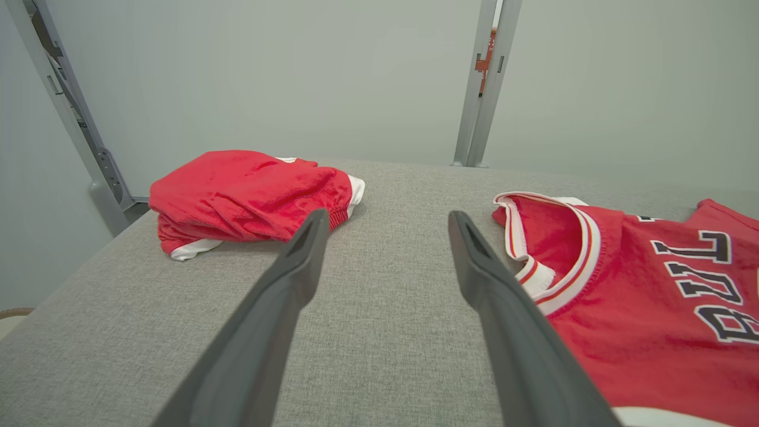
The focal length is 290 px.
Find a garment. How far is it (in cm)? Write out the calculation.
Location: (241, 196)
Endpoints: (159, 213), (354, 176)
Size in pixels = sqrt((354 - 159)^2 + (213 - 176)^2) = 198 px
Physical size: about 18.0 cm
Depth = focal length * physical size / size in pixels = 290 * 18.0 / 198 = 26.4 cm
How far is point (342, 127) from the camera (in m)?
0.728
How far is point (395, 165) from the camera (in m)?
0.446
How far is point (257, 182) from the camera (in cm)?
28.5
